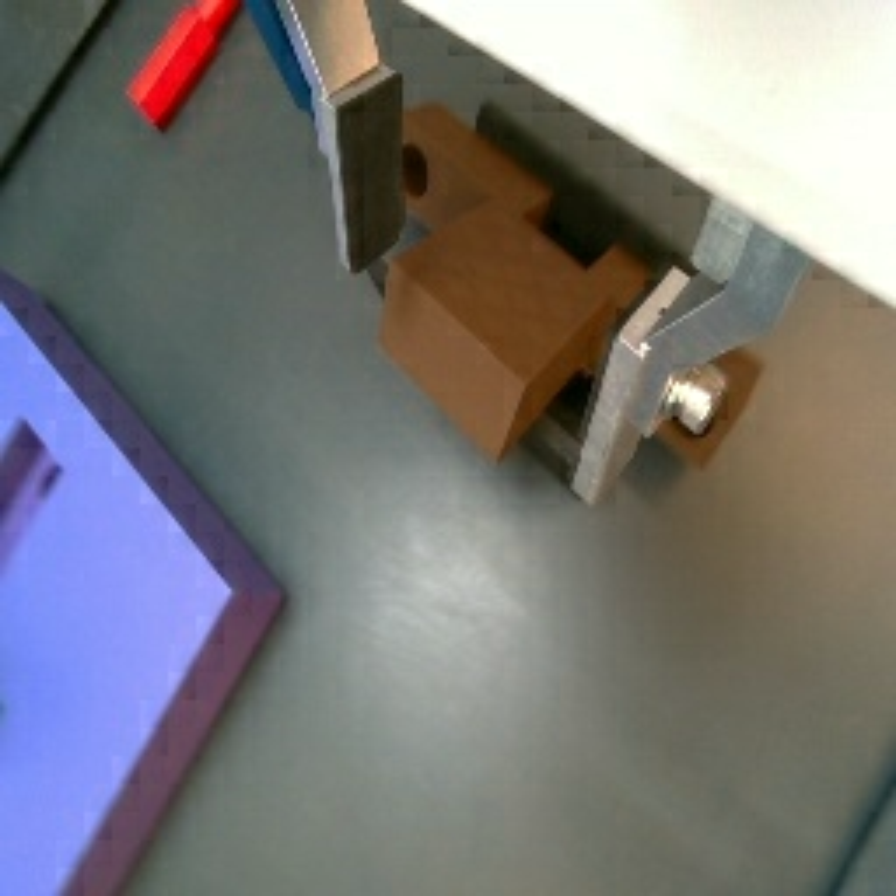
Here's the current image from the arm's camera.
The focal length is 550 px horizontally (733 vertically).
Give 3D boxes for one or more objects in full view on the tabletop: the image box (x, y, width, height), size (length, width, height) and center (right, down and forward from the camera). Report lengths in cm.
- brown block: [382, 203, 266, 255], [9.4, 6.3, 9.3], [3.1, -4.2, 23.2] cm

